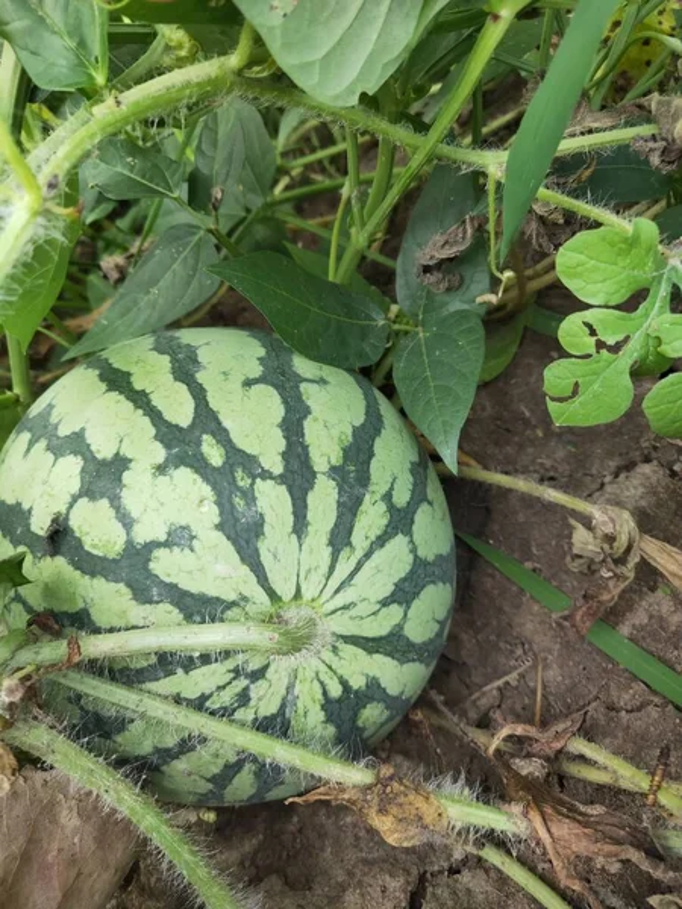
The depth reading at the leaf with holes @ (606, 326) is 547 mm.
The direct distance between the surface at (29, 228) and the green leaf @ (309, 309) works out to 182 mm.
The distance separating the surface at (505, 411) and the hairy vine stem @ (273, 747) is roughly 286 mm.
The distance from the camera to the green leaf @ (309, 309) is 640 mm.
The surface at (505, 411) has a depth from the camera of 782 mm.
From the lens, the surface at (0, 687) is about 533 mm away.
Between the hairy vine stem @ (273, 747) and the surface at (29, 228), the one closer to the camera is the surface at (29, 228).
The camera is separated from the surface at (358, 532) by 609 mm.
